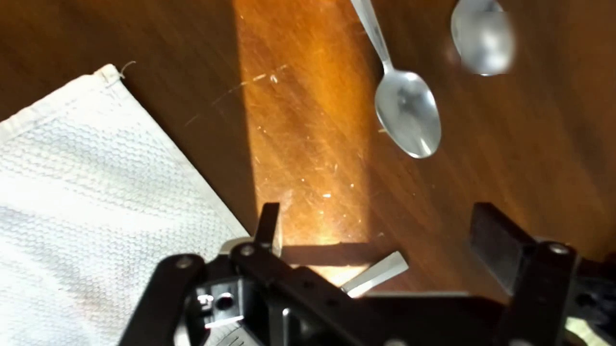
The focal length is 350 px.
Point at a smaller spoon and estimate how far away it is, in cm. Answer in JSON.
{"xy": [482, 38], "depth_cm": 19.2}
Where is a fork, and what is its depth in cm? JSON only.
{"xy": [378, 274], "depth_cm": 26.6}
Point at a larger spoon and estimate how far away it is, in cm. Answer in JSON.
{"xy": [409, 113], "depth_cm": 21.3}
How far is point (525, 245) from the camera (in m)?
0.124
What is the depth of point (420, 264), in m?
0.265
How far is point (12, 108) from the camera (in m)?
0.218
